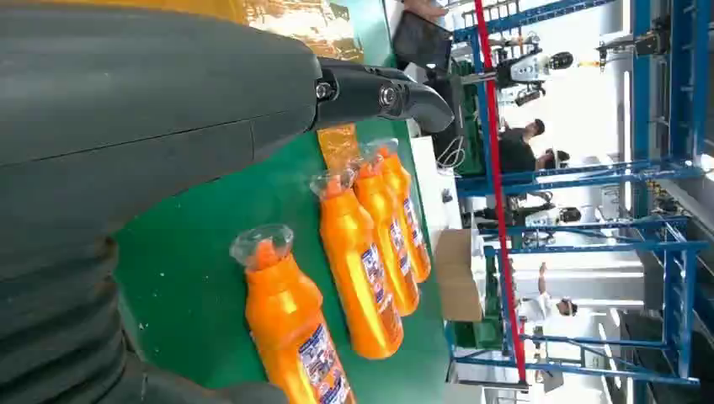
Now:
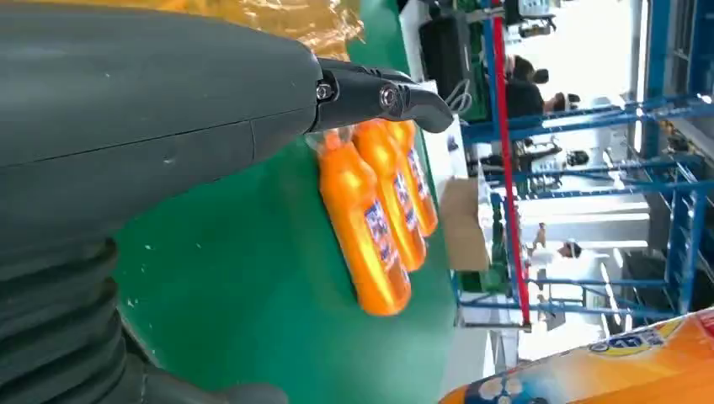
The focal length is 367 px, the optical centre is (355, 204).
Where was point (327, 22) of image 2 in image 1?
hidden
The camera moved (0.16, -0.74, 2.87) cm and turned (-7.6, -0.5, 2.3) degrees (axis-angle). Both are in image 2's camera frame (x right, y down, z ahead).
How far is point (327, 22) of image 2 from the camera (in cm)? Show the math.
In image 1: hidden, so can't triangulate
Estimated depth ≈ 48.0 cm
